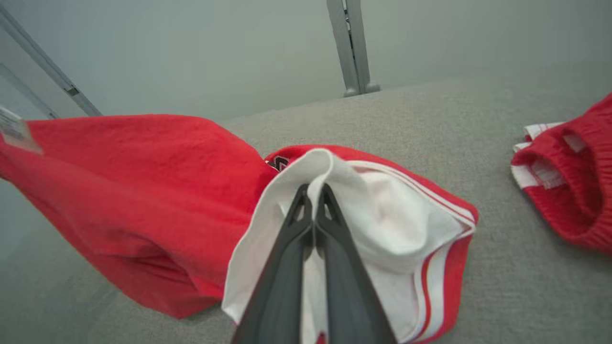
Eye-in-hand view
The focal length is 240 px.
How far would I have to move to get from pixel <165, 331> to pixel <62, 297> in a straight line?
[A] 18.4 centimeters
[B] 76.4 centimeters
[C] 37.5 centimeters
A
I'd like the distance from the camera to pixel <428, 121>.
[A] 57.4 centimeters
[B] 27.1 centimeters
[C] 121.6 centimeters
B
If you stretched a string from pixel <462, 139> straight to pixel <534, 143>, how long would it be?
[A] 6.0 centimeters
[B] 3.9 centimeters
A
